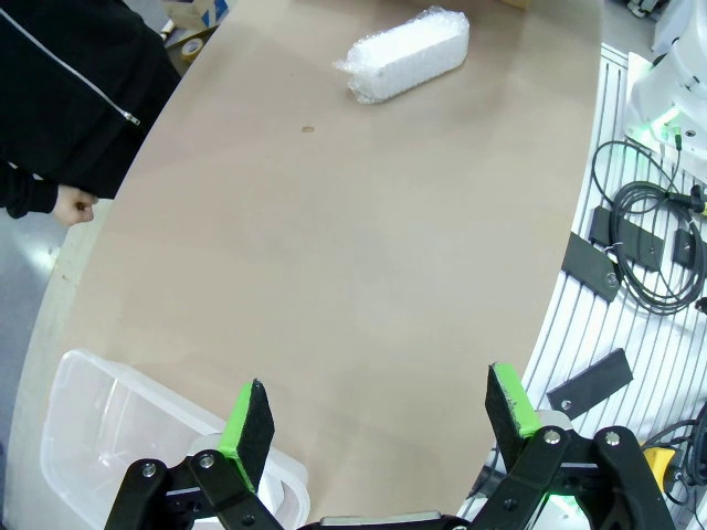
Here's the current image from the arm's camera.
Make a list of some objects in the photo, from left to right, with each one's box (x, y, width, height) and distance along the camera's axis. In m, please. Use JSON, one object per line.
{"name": "clear plastic bin", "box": [40, 350, 269, 180], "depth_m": 0.452}
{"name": "tape roll", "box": [181, 38, 22, 25], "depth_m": 1.627}
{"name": "bubble wrapped package", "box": [335, 7, 134, 97], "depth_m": 0.423}
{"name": "black rectangular plate", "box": [548, 349, 85, 71], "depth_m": 0.523}
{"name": "black rectangular plate", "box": [562, 233, 58, 70], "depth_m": 0.559}
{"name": "black rectangular plate", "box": [589, 206, 75, 66], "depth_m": 0.552}

